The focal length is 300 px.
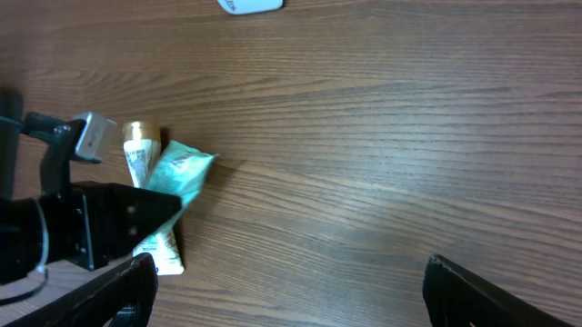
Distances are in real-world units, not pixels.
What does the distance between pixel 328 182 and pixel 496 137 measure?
0.18 m

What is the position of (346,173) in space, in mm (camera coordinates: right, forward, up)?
(68, 349, -14)

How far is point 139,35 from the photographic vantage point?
0.48m

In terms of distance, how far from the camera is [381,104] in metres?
0.34

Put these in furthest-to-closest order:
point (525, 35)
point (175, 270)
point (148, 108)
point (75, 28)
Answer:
1. point (75, 28)
2. point (148, 108)
3. point (175, 270)
4. point (525, 35)

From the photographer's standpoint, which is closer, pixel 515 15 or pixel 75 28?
pixel 515 15

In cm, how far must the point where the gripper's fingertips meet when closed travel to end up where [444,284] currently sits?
4.6

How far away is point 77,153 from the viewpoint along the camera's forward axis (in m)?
0.25

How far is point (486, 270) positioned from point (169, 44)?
0.51 metres

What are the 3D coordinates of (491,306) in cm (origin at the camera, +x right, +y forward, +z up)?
(4.4, 6.3, -3.1)

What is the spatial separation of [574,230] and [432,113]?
168mm

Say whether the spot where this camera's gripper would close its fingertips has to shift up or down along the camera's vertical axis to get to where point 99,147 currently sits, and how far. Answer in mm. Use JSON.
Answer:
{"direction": "up", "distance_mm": 48}

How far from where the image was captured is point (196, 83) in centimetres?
43.2

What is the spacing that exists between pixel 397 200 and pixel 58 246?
323 millimetres

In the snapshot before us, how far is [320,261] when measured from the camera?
34.8 centimetres

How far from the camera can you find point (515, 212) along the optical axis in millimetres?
291

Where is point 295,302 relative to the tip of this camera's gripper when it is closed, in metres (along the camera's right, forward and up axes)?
(0.008, 0.258, -0.134)

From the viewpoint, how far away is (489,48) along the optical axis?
0.31 meters

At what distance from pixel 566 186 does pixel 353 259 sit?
0.718ft

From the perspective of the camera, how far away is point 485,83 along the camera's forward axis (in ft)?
1.02

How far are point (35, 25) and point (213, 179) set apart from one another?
51.7 cm

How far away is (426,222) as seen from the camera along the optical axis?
316 millimetres

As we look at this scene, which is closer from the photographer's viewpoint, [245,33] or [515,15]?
[515,15]

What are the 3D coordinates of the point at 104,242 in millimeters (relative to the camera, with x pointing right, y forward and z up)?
(-156, 248, -68)

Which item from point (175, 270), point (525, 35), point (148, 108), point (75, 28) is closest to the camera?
point (525, 35)

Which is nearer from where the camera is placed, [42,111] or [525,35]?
[525,35]

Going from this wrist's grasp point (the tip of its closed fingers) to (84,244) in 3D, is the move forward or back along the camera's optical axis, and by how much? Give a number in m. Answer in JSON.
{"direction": "forward", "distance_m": 0.148}
